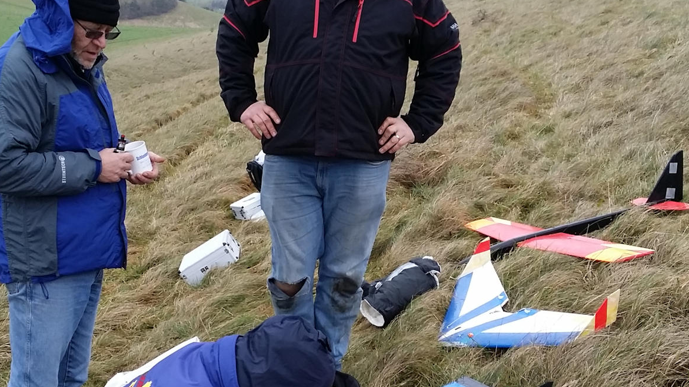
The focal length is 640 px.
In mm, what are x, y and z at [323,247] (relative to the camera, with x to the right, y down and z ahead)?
(-109, 279, 3255)

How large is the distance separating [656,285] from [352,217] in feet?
6.19

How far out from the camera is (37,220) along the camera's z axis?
245 cm

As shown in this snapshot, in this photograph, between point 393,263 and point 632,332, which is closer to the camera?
point 632,332

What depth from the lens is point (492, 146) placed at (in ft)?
24.1

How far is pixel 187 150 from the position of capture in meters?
10.9

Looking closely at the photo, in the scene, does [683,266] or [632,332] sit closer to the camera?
[632,332]

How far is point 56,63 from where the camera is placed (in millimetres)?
2416

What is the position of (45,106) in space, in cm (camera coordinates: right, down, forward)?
(-112, -32, 242)

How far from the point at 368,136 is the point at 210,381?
53.1 inches

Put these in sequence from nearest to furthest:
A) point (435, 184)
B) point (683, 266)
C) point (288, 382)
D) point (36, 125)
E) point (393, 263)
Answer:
point (288, 382) < point (36, 125) < point (683, 266) < point (393, 263) < point (435, 184)

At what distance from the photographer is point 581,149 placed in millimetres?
6799

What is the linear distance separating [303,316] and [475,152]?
4343 millimetres

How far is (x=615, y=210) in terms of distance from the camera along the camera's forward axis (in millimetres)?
5115

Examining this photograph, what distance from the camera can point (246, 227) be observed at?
6.35 meters

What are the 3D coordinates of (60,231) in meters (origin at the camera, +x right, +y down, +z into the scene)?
(-1.12, 0.15, 2.50)

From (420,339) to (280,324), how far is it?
1.83 metres

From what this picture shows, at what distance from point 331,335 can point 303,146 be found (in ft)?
3.61

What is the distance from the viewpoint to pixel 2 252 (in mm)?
2458

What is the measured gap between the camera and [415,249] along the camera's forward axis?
515 centimetres

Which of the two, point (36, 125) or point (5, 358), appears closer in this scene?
point (36, 125)

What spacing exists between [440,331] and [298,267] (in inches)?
46.5

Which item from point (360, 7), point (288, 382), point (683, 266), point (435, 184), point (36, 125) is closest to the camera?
point (288, 382)
